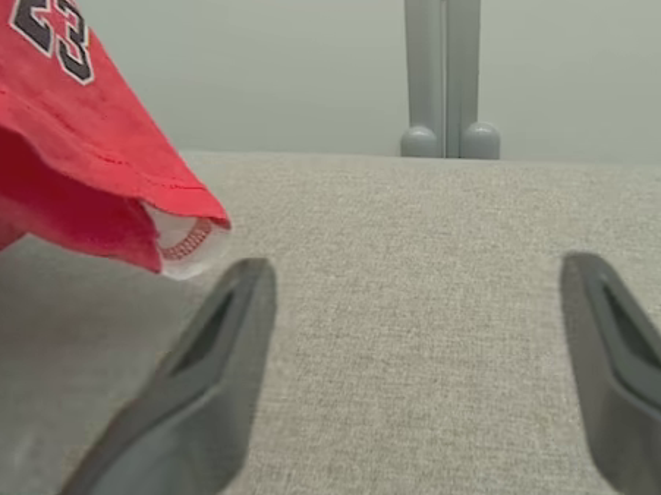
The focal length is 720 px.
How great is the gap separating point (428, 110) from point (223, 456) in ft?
2.20

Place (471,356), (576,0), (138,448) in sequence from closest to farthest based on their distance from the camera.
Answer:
(138,448) < (471,356) < (576,0)

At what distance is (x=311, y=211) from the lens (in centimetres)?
35.9

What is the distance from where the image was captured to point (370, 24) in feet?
2.27

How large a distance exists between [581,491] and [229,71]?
0.61 meters

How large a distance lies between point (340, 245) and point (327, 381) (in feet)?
0.29

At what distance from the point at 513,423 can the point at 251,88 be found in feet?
1.88

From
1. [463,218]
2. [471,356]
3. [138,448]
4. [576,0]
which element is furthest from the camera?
[576,0]

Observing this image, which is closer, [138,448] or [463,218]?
[138,448]

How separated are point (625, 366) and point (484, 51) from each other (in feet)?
2.17

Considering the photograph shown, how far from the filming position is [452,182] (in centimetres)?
37.8

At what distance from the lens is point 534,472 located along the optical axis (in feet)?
0.71

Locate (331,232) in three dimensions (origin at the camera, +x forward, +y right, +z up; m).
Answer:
(0.340, 0.001, 0.007)

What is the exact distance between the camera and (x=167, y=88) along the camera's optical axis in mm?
755

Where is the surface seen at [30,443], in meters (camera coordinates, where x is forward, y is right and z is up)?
(0.246, -0.098, -0.064)

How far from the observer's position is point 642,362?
0.284 ft

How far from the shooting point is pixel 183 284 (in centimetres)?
31.1

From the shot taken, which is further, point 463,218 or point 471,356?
point 463,218

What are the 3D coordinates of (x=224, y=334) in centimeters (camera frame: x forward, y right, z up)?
(9.5, -1.3, -1.1)

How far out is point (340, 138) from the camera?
0.76 m

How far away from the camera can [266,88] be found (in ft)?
2.43

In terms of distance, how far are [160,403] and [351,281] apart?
0.22 m

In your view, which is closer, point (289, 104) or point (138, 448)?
point (138, 448)
